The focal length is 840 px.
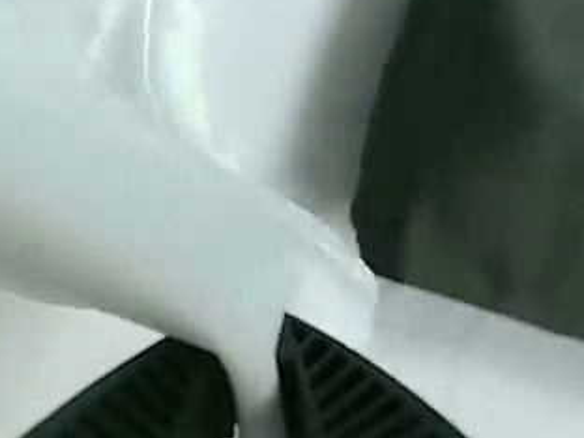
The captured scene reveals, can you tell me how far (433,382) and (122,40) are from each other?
0.481ft

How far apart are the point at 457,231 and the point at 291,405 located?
0.121 meters

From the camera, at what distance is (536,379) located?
0.284 metres

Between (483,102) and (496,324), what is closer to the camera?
(483,102)

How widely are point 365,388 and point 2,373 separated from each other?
0.170m

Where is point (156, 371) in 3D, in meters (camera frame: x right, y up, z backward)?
(-0.019, -0.021, -0.117)

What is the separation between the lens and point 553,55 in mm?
244

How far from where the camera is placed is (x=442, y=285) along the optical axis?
233 mm

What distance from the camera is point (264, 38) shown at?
0.902 ft

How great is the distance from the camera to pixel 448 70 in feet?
0.796

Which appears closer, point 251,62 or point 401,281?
point 401,281

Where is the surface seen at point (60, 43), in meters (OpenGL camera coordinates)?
(-0.067, 0.051, -0.245)

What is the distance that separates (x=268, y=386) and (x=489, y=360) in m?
0.169

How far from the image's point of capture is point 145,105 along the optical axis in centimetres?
25.3

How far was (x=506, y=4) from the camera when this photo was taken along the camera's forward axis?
0.246 metres

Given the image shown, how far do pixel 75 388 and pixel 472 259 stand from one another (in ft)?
0.407

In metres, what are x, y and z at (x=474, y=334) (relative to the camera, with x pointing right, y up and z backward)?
(0.061, -0.038, -0.281)

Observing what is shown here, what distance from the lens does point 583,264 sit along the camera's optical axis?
24.2cm

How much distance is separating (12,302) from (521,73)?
164 millimetres

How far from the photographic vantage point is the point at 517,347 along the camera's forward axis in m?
0.284
